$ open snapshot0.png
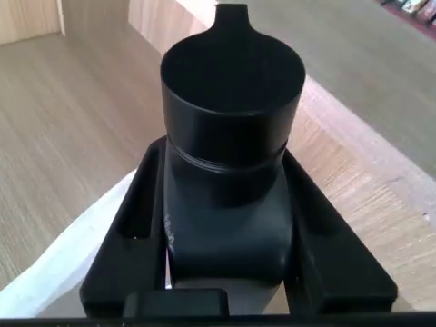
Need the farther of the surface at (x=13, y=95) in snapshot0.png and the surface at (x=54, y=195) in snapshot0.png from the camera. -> the surface at (x=13, y=95) in snapshot0.png
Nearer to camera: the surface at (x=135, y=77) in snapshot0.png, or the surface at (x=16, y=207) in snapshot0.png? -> the surface at (x=16, y=207) in snapshot0.png
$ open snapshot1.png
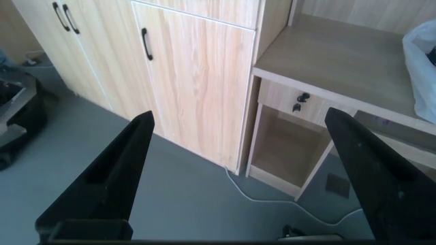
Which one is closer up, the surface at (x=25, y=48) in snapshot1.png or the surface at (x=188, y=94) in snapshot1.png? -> the surface at (x=188, y=94) in snapshot1.png
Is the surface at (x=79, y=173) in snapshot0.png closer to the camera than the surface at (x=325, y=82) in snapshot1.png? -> yep
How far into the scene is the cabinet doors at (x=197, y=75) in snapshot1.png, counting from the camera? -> 74.4 cm
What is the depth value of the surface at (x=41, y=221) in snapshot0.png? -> 32.3 cm
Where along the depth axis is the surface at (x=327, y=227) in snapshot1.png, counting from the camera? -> 96.3 cm
